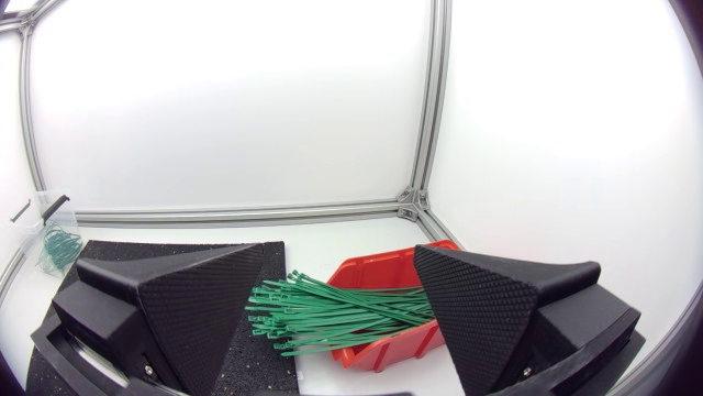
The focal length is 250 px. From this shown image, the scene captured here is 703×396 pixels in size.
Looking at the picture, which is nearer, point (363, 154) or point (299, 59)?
point (299, 59)

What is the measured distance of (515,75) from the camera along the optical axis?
32.4 cm

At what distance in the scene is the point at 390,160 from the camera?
65.8 cm

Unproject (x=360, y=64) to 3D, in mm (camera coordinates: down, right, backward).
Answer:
(-279, 45, -527)

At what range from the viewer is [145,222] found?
21.17 inches

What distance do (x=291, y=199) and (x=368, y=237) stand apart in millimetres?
222

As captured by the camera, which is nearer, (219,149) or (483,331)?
(483,331)

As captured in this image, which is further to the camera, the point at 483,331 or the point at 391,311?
the point at 391,311

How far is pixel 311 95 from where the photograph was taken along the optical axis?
0.539m

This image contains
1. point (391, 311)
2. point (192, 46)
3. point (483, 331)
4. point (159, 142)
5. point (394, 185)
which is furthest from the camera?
point (394, 185)

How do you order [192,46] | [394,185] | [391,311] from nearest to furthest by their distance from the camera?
[391,311] < [192,46] < [394,185]

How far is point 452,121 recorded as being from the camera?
21.00 inches

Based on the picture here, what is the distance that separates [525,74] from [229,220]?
2.358 feet

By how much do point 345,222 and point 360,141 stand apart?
0.213 m

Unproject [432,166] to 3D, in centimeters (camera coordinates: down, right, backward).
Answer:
(-5.1, 24.3, -63.6)

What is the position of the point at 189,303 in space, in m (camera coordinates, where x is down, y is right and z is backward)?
(0.032, -0.041, -0.053)

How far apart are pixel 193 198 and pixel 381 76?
572 millimetres

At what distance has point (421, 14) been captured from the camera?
0.489m

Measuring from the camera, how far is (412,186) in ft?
2.237

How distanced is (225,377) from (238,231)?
380 mm

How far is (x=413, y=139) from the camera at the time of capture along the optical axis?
64.3cm

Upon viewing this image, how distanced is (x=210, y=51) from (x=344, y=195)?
0.498 metres

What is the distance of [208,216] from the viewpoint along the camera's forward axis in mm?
573
